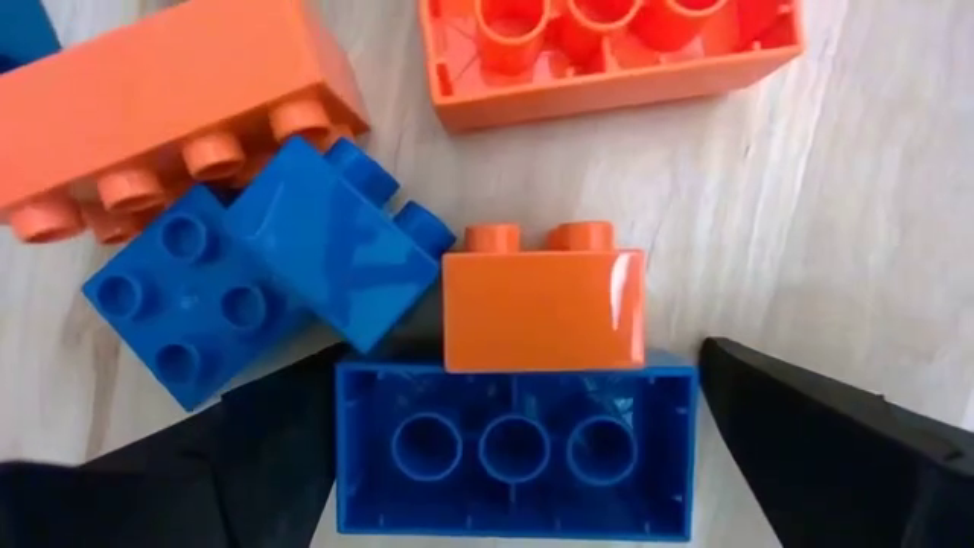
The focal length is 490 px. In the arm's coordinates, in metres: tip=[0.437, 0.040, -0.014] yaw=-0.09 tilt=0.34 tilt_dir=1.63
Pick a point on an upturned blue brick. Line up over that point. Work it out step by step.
Upturned blue brick: at (516, 451)
Going straight down, the gripper lands at: (540, 359)
Gap right in the picture ≈ -0.005 m
Gap up in the picture ≈ -0.010 m
Picture right, in the arm's axes = (cos(yaw), sin(yaw)) = (cos(-0.09), sin(-0.09)) = (0.996, -0.090)
Picture up, in the arm's axes = (-sin(yaw), cos(yaw)) = (0.090, 0.996)
Move = gap right × picture right + gap up × picture up = -0.005 × (0.996, -0.090) + (-0.010) × (0.090, 0.996) = (-0.006, -0.010) m
New position = tip + move = (0.437, 0.040) + (-0.006, -0.010) = (0.431, 0.030) m
Length of the move = √((-0.006)² + (-0.010)²) = 0.012 m
Lined up already (within 0.02 m)? 0.012 < 0.02, so yes
